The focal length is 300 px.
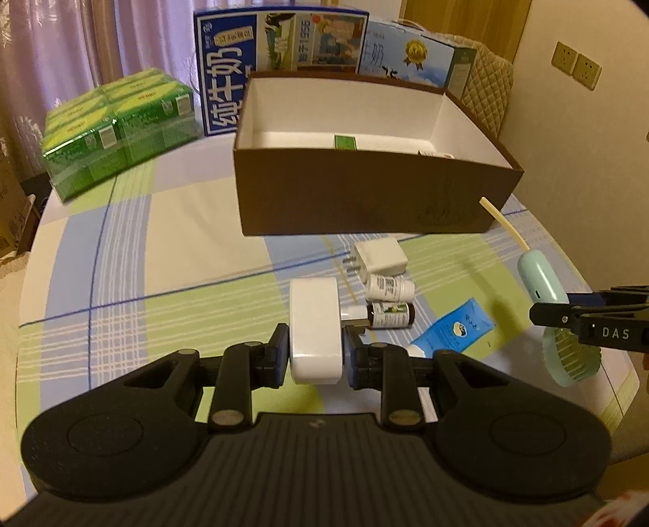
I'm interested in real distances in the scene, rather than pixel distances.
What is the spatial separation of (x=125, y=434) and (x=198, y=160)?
45.7cm

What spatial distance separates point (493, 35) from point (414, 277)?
84.6 centimetres

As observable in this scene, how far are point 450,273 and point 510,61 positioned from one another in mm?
905

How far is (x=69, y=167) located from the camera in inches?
12.64

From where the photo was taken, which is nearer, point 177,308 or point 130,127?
point 177,308

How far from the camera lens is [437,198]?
32.9 centimetres

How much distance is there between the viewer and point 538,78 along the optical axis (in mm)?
639

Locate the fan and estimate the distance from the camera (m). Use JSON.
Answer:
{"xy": [542, 280], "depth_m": 0.203}

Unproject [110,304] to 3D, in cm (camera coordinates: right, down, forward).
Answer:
(-22.7, 5.1, 27.3)

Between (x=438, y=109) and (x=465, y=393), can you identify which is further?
(x=438, y=109)

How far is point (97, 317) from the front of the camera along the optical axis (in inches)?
10.27

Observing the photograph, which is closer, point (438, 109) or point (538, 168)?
point (438, 109)

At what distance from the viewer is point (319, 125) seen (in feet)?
1.619

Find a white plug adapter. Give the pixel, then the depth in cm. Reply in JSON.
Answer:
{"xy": [314, 324], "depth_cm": 14.5}

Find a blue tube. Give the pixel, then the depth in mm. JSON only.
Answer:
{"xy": [454, 328], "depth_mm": 286}

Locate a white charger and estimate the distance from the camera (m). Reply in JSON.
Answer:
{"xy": [381, 255], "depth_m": 0.318}

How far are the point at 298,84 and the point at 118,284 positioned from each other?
389mm

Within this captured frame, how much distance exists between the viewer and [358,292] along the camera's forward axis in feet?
1.044

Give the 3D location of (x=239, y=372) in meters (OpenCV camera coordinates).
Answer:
(-0.023, 0.034, 0.083)

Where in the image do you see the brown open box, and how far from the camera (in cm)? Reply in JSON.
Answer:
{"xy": [364, 195], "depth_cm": 31.6}

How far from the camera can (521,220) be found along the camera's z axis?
0.424 metres

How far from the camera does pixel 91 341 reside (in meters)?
0.243
